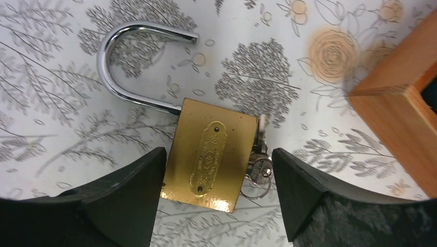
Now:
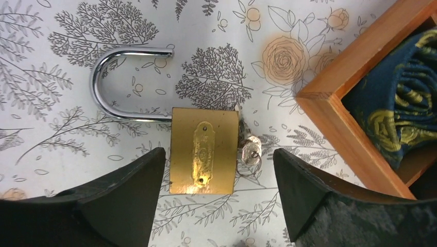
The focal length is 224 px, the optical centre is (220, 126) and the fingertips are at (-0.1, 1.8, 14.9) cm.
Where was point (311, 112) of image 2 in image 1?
[369, 112]
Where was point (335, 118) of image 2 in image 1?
[409, 116]
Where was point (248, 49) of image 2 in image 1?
[294, 44]
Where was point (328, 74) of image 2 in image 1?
[389, 68]
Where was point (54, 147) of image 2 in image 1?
[79, 157]
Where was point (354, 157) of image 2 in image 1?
[425, 164]
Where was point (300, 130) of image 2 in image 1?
[353, 135]
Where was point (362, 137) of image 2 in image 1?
out of view
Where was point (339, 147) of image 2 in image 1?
[401, 152]
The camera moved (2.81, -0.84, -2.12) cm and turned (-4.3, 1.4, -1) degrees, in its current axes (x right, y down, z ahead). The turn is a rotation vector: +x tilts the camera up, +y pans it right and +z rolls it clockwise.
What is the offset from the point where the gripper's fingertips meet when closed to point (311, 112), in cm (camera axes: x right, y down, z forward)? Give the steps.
Same point in image 1: (369, 112)
Lens distortion: small
Without the rotation = (369, 112) rotated by (4.3, -1.4, 1) degrees = (363, 98)
Disparity in x = 363 - 311 = 52 px
Pixels from centre = 363 - 220 = 143 px
Depth = (focal length * move right - pixels from centre * move ahead) / disparity = (224 * 2.81 - 143 * (-2.12)) / 52 = (629.44 - (-303.16)) / 52 = 932.6 / 52 = 17.9 cm
Right of the camera = (x - centre x) * depth / focal length = (311 - 220) * 17.9 / 224 = 7.3 cm
Down from the camera = (y - centre y) * depth / focal length = (112 - 126) * 17.9 / 224 = -1.1 cm
Offset = (right, down, depth) - fingertips = (7.3, -1.1, 17.9) - (-0.1, 1.8, 14.9) = (7.4, -2.9, 3.0) cm
Is that point where the fingertips would close? no
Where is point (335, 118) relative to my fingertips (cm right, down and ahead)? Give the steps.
Same point in image 1: (409, 116)
Lens distortion: small
Without the rotation = (409, 116) rotated by (4.3, -1.4, 1) degrees = (401, 103)
Disparity in x = 401 - 335 = 66 px
Pixels from centre = 401 - 220 = 181 px
Depth = (focal length * move right - pixels from centre * move ahead) / disparity = (224 * 2.81 - 181 * (-2.12)) / 66 = (629.44 - (-383.72)) / 66 = 1013.16 / 66 = 15.4 cm
Right of the camera = (x - centre x) * depth / focal length = (335 - 220) * 15.4 / 224 = 7.9 cm
Down from the camera = (y - centre y) * depth / focal length = (118 - 126) * 15.4 / 224 = -0.6 cm
Offset = (right, down, depth) - fingertips = (7.9, -0.6, 15.4) - (-0.1, 1.8, 14.9) = (8.0, -2.4, 0.5) cm
Is that point where the fingertips would close? no
